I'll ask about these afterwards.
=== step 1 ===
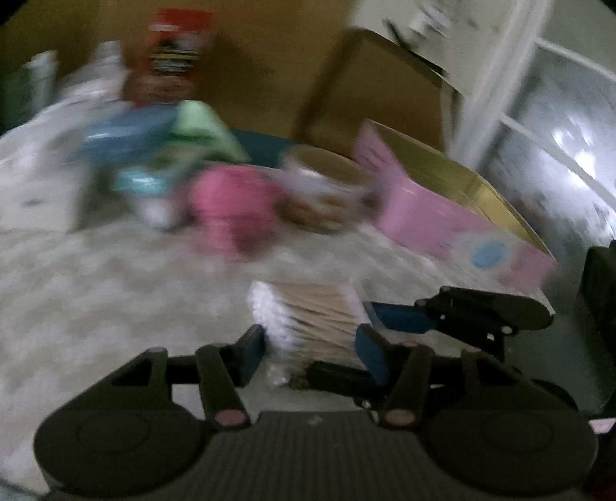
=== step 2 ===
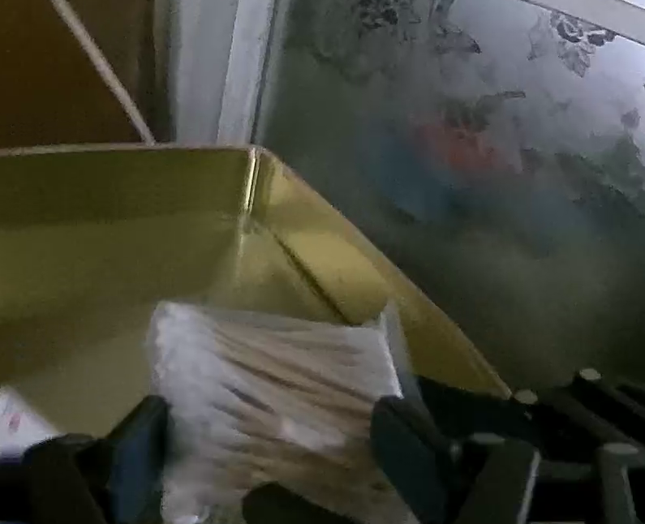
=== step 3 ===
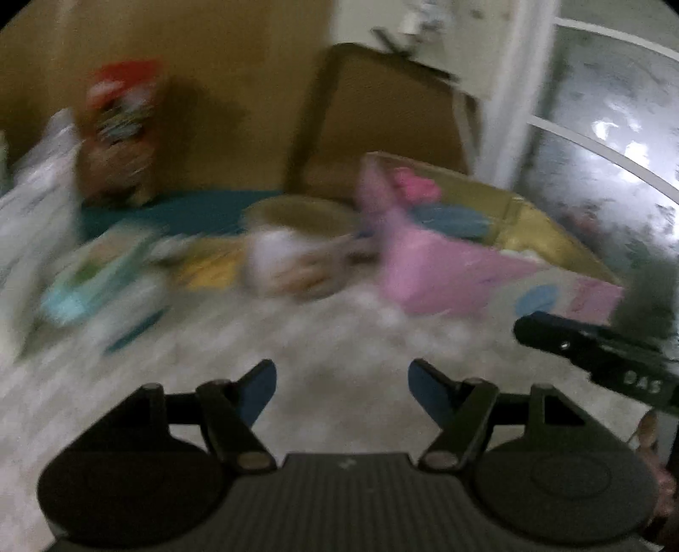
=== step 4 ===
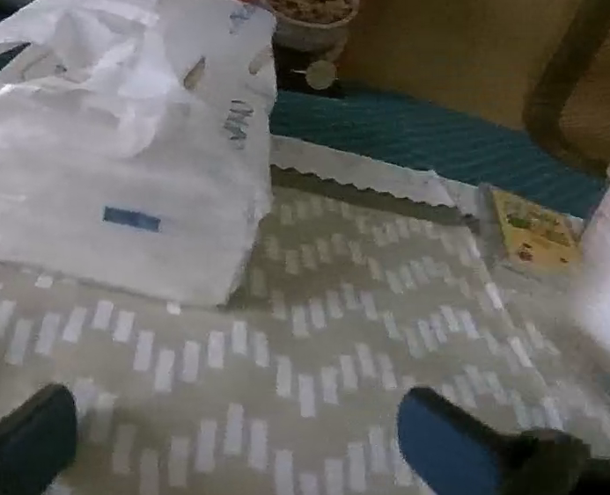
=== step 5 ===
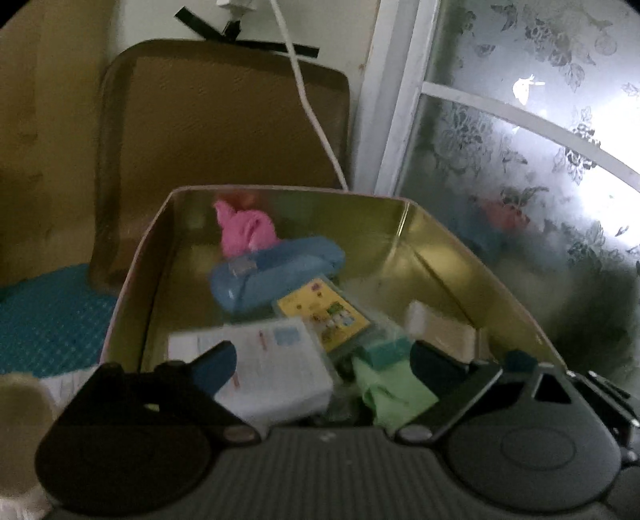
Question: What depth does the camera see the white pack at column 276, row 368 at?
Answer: Approximately 151 millimeters

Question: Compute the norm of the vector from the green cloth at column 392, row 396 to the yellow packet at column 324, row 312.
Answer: Approximately 82 millimeters

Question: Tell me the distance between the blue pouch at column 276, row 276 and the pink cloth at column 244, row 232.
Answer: Approximately 61 millimeters

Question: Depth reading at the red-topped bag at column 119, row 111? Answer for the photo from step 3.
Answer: Approximately 233 millimeters

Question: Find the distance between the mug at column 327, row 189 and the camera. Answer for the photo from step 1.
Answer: Approximately 230 millimeters

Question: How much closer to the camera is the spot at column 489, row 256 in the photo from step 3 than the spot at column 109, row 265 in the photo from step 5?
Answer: 59 millimeters

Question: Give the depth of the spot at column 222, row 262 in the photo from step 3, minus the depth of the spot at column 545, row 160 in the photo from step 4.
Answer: -233 millimeters

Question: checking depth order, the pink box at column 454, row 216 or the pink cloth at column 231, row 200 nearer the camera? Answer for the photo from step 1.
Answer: The pink cloth

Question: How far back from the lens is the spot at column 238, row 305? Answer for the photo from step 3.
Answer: Approximately 207 millimeters

